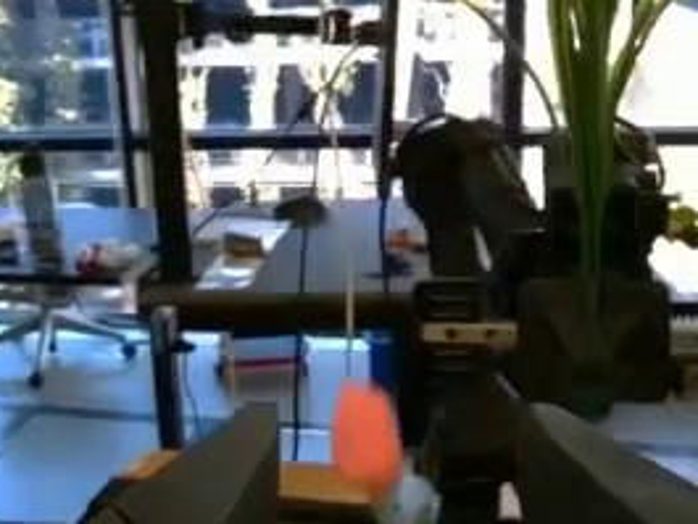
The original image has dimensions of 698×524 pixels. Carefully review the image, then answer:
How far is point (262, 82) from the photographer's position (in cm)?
346.9

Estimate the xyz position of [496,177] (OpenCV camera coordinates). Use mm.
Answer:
(116, -66, 685)

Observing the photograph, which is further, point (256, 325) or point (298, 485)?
point (256, 325)

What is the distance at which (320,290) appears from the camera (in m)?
1.124

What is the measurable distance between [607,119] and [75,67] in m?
3.480

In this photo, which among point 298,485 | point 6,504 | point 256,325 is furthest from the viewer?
point 6,504

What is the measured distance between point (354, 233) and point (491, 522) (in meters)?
0.663

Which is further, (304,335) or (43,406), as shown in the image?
(43,406)

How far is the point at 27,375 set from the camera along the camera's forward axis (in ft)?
11.287

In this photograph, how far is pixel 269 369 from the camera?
3264 millimetres

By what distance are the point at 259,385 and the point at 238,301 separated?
2.163 meters

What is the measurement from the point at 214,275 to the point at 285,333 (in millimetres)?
141

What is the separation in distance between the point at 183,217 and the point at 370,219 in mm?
357

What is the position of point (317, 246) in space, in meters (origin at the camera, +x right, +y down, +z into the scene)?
(-0.050, -0.023, 1.303)

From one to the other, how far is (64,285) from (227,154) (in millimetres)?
1564

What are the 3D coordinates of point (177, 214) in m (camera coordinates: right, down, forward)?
(-0.237, -0.064, 1.173)

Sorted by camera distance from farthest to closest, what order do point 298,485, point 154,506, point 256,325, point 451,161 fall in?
point 256,325 > point 298,485 > point 451,161 > point 154,506

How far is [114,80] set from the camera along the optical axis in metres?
3.606

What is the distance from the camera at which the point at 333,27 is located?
1.273m

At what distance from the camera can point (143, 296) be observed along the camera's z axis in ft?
3.828

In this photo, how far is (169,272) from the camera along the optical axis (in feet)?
3.910

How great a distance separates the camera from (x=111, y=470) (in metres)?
2.717

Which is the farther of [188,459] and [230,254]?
[230,254]
